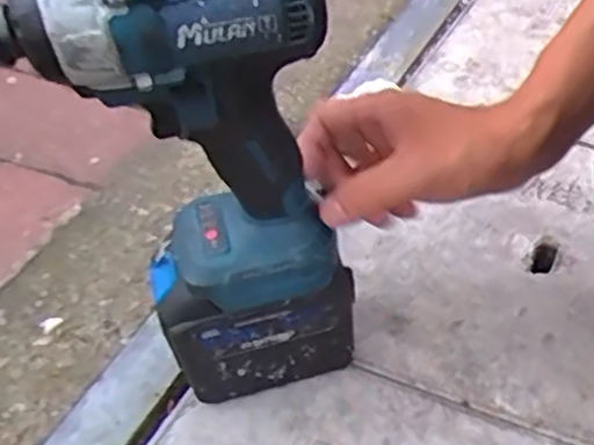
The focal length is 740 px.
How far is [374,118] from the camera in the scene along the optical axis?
0.411 metres

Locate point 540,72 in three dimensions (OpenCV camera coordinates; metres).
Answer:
(0.134, -0.083, 0.395)

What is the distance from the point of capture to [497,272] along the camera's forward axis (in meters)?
0.559

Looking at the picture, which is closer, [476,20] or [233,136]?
[233,136]

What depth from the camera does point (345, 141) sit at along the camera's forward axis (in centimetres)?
44.8

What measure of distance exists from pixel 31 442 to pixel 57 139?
33.4 centimetres

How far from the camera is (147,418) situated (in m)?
0.520

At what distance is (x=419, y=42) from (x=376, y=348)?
419 millimetres

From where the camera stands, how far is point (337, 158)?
44.9cm

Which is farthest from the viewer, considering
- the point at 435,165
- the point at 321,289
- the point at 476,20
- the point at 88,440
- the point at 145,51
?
the point at 476,20

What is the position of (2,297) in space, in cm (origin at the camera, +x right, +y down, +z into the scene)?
(-22.6, 6.1, 63.2)

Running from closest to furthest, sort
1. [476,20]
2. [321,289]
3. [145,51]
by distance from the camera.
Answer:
[145,51] → [321,289] → [476,20]

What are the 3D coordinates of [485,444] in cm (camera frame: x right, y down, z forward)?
(12.1, 14.3, 45.4)

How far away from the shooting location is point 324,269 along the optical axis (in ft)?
1.451

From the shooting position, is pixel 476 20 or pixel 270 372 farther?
pixel 476 20

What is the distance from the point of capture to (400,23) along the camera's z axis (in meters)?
0.840

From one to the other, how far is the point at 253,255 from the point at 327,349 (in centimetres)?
9.7

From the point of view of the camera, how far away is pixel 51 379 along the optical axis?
0.558 meters

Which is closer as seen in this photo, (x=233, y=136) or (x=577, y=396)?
(x=233, y=136)

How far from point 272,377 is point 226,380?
0.029m

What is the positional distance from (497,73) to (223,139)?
1.453ft

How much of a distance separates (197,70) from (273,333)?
0.181 meters

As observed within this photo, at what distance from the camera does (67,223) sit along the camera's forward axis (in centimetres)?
68.7
